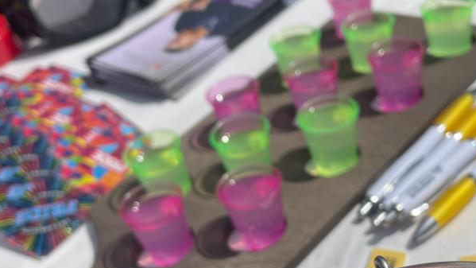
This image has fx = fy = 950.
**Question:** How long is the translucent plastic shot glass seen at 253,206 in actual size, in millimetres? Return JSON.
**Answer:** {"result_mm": 51}

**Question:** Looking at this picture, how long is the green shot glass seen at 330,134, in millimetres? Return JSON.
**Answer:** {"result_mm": 51}

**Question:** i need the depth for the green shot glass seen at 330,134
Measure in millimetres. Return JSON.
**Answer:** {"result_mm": 582}

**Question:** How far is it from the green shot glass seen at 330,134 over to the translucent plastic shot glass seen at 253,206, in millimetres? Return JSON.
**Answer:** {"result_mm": 68}

